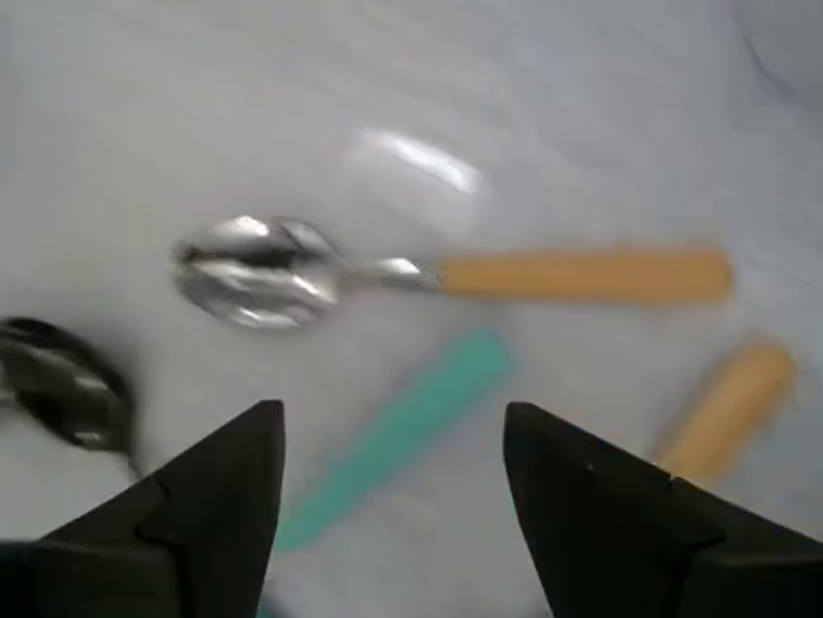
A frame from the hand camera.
From which side of the photo should a sideways-moving cover start so that the teal handle @ 398,433 stays visible longer than the black-bowled spoon @ 50,386, right or left?
left

After a horizontal flip of the image, would the black-bowled spoon @ 50,386 sit on the right side of the orange-handled silver spoon @ 444,275?
yes

